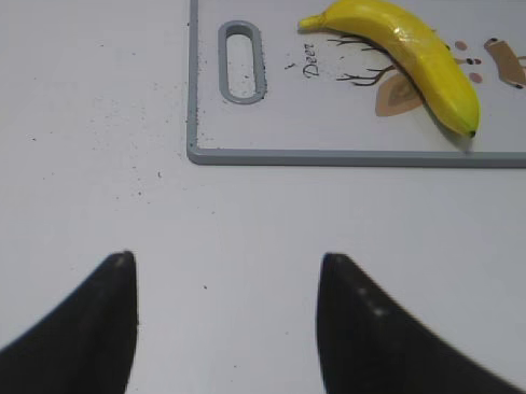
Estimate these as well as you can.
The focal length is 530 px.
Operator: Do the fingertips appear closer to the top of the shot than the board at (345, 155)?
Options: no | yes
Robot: no
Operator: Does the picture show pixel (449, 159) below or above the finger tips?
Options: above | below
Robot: above
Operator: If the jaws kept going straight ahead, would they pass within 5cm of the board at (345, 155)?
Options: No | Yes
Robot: No
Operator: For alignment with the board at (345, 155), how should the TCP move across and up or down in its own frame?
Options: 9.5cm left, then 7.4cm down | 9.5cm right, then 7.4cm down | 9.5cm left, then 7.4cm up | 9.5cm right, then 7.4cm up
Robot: 9.5cm right, then 7.4cm down
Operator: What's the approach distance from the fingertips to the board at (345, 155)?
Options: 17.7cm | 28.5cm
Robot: 28.5cm
